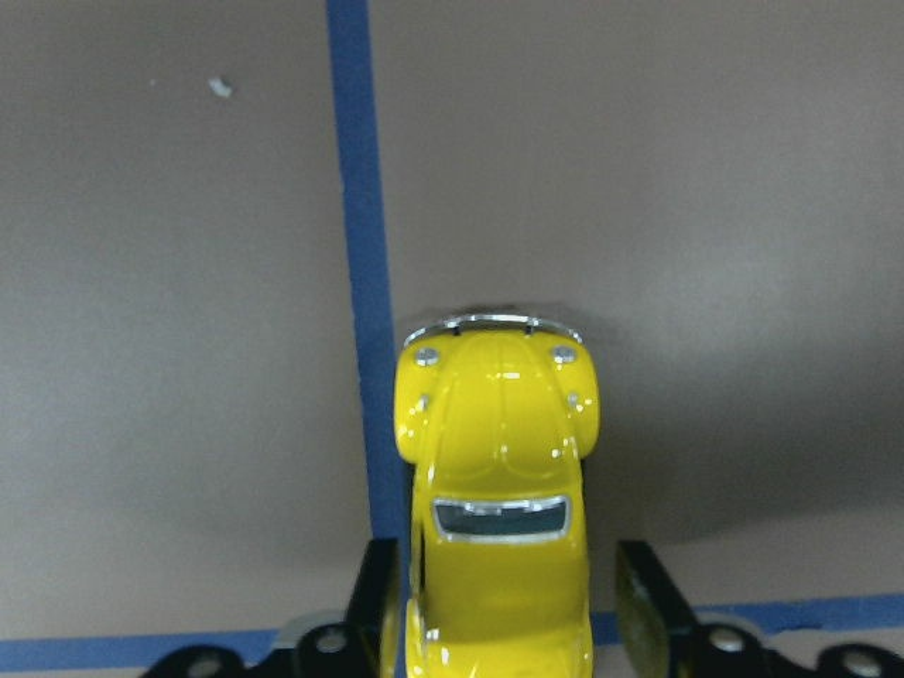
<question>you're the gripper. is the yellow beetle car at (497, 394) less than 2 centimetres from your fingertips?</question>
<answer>No.</answer>
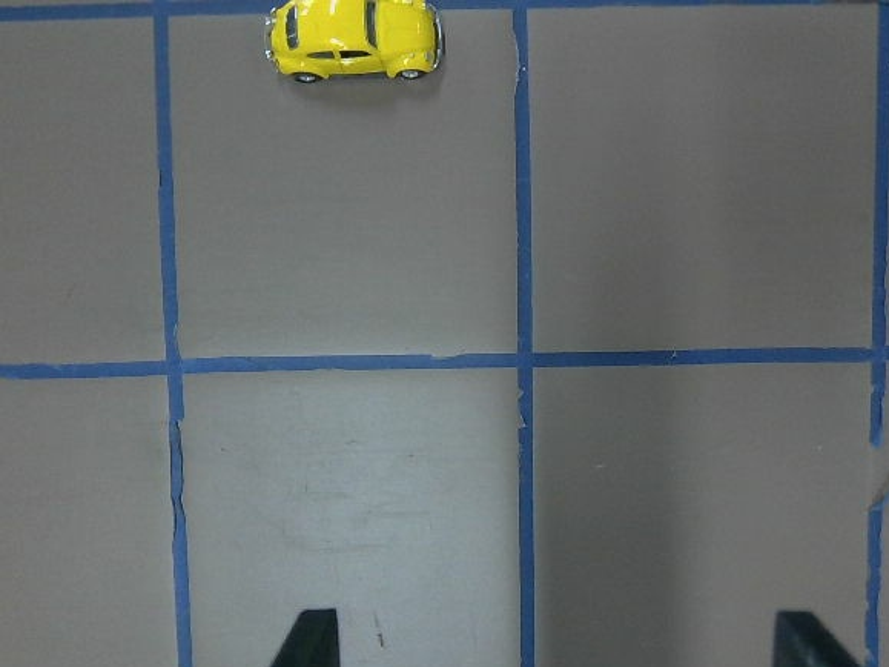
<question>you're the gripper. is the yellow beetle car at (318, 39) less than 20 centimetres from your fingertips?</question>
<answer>No.</answer>
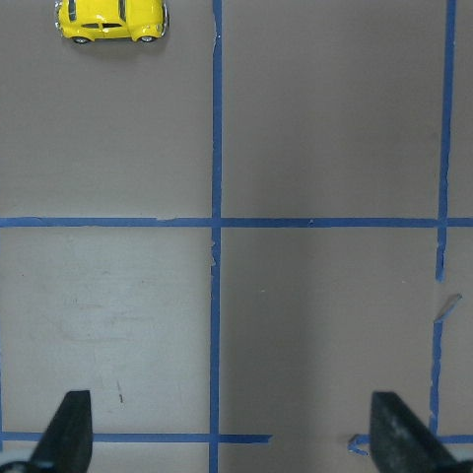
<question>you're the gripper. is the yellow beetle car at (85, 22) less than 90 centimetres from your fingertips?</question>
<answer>Yes.</answer>
